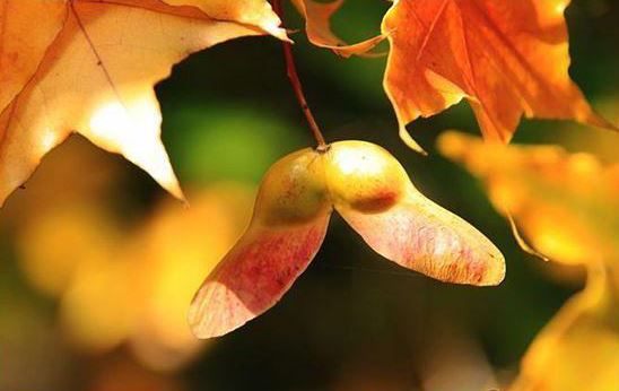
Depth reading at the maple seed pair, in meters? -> 0.321 m.
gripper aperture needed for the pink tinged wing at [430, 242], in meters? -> 0.010 m.
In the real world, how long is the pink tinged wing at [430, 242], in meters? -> 0.027 m.
